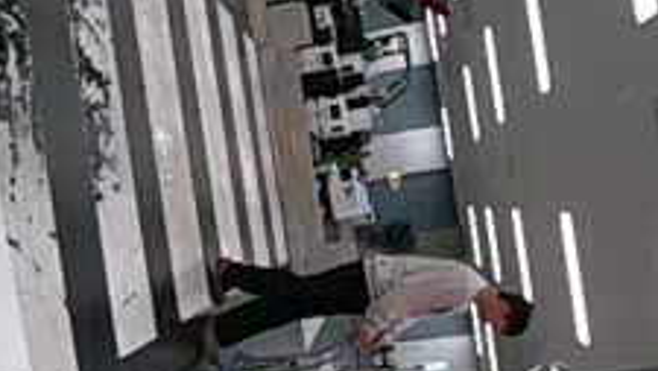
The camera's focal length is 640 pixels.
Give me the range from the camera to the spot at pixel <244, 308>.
358.9 centimetres
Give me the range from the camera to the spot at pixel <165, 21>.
360.4 centimetres
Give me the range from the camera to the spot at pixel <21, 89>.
196.0 centimetres
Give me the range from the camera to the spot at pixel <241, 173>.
495.8 centimetres
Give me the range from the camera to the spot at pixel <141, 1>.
324.5 centimetres
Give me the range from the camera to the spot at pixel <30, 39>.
207.0 centimetres
